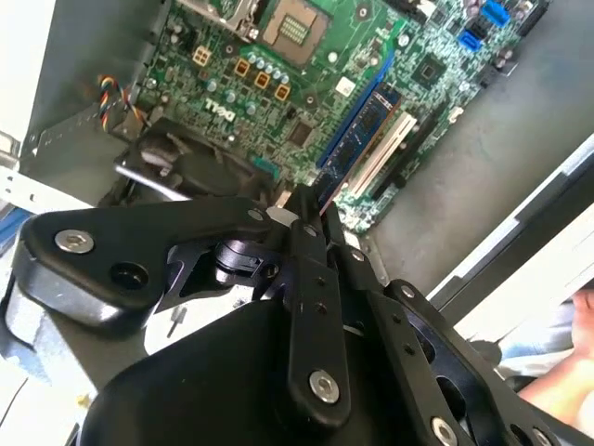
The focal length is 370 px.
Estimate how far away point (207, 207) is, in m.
0.104
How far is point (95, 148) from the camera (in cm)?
23.2
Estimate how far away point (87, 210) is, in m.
0.078
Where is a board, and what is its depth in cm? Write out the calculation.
Pixel: (362, 130)
Endpoints: (317, 197), (390, 87)
Apparent span = √((390 - 317)² + (197 - 87)²) = 132 px
True span ≈ 5.0 cm
Depth = focal length · true span / apparent span = 370 · 5.0 / 132 = 14.0 cm
